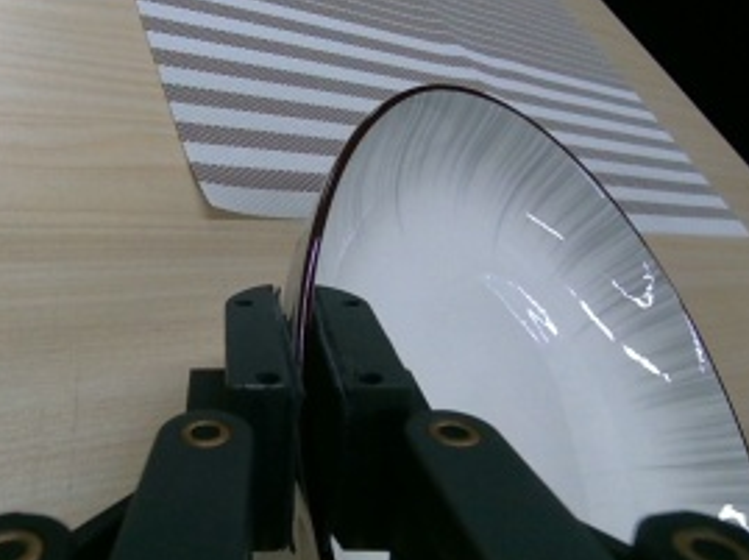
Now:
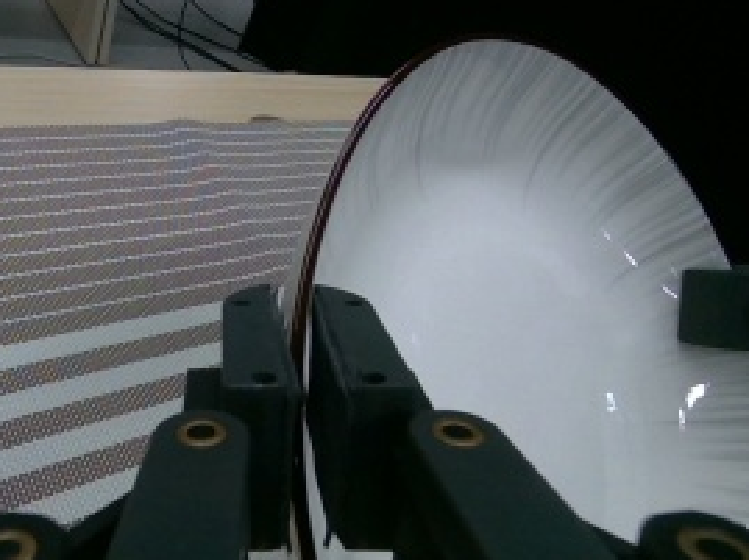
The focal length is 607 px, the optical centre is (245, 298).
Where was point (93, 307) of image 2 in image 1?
[317, 3]
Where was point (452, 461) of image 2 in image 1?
on the gripper
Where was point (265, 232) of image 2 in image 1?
[437, 10]
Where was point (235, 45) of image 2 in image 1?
out of view
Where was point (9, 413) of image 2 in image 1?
[267, 36]
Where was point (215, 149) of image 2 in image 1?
out of view
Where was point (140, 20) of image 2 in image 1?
out of view
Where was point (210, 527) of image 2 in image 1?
on the gripper
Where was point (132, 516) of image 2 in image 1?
on the gripper
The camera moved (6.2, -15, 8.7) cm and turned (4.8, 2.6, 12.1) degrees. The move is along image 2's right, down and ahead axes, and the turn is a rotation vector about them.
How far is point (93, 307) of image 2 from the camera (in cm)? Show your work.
In image 1: (317, 3)
Lens distortion: small
Corrected for the turn = (317, 3) rotated by (-4.8, -2.6, -12.1) degrees = (232, 58)
Parallax in y = 58 - 307 = -249 px
Pixels from centre = 58 - 298 = -240 px
Depth = (focal length * move down - pixels from centre * move ahead) / parallax = (607 * (-15) - (-240) * 8.7) / (-249) = (-9105 - (-2088)) / (-249) = -7017 / (-249) = 28.2 cm
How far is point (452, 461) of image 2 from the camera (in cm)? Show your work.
In image 1: it moves with the camera, so can't triangulate
Depth by eye: about 6.3 cm
